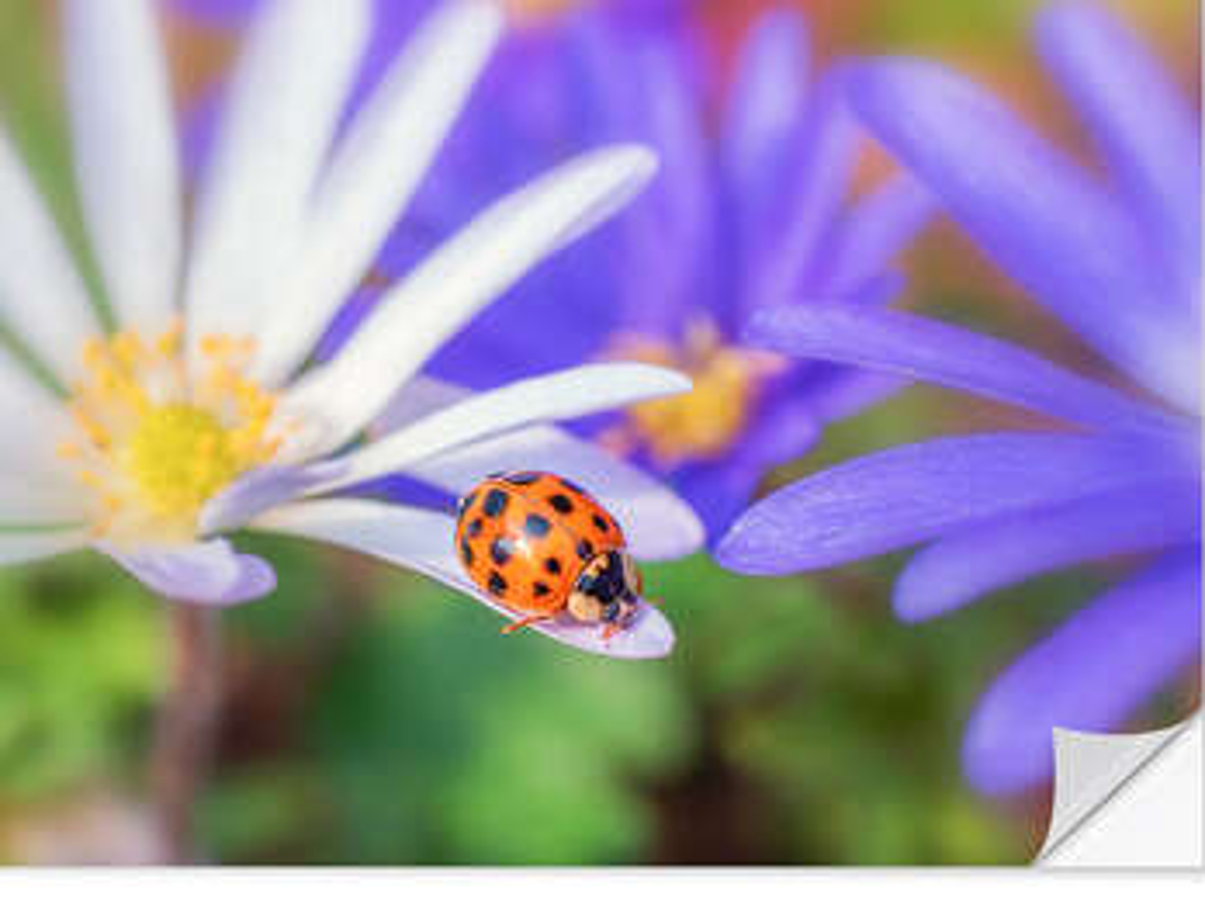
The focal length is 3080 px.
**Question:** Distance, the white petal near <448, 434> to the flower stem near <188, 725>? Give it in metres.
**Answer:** 0.017 m

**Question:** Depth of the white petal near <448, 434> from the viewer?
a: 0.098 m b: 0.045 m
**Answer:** a: 0.098 m

